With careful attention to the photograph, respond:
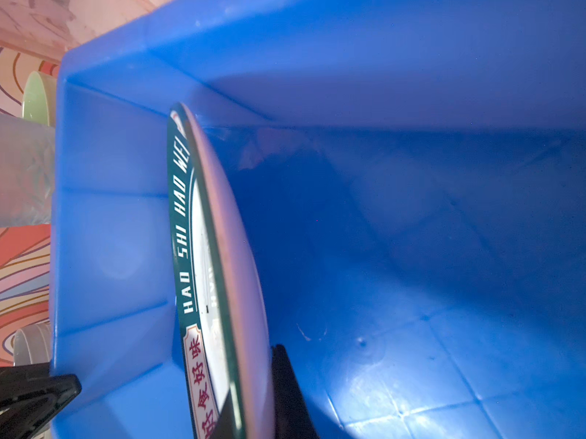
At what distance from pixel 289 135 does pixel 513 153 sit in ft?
0.349

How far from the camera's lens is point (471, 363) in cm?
11.9

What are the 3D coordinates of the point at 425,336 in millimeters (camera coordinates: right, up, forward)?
(63, -53, 127)

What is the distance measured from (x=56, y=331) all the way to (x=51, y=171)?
4.36 inches

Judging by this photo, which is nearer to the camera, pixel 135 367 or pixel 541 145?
pixel 541 145

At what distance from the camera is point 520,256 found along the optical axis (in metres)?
0.110

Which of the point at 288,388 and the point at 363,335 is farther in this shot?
the point at 363,335

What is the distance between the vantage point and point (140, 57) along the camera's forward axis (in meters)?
0.093

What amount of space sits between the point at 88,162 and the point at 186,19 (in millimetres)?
130

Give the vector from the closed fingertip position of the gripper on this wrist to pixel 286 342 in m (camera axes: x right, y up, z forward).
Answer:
(0.007, -0.029, 0.074)

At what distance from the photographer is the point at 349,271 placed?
0.145 meters

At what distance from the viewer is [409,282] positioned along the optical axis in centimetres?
13.0

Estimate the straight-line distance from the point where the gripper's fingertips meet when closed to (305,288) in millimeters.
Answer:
68

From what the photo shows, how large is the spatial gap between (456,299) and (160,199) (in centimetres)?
21.2

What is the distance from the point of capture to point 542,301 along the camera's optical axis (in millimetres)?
107

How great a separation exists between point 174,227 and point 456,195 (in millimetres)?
163

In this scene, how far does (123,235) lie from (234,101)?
13.9 centimetres

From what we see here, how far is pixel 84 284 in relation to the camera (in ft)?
0.540

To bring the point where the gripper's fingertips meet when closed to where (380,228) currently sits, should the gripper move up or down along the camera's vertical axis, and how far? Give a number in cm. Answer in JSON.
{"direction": "up", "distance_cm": 4.5}

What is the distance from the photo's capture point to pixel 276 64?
0.080 m

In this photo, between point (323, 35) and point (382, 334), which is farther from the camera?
point (382, 334)

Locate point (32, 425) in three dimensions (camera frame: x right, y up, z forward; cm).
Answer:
(-17.5, -12.9, 14.5)

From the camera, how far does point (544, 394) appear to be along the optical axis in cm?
10.8

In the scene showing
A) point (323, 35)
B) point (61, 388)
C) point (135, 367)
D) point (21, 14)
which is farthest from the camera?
point (135, 367)

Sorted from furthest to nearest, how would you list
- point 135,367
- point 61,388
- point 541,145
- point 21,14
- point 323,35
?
point 135,367, point 61,388, point 21,14, point 541,145, point 323,35

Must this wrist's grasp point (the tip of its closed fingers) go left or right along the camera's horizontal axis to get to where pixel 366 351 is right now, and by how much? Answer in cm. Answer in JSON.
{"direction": "right", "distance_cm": 5.2}

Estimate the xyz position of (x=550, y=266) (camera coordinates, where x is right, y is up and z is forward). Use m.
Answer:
(0.097, -0.017, 0.106)
